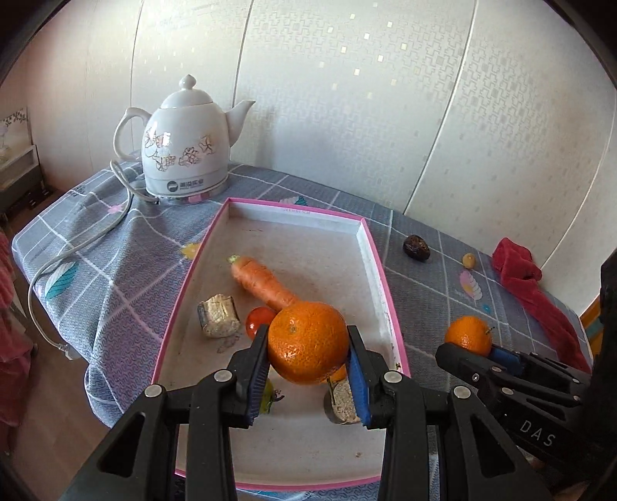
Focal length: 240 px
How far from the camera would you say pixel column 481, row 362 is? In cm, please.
Around 11.1 centimetres.
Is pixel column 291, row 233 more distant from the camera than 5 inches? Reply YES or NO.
YES
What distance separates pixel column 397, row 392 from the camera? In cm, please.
Close to 6.7 centimetres.
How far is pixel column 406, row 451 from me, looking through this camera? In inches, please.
1.7 inches, roughly.
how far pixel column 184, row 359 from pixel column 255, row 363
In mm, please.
I'd say 118 millimetres.
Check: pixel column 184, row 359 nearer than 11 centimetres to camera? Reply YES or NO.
NO
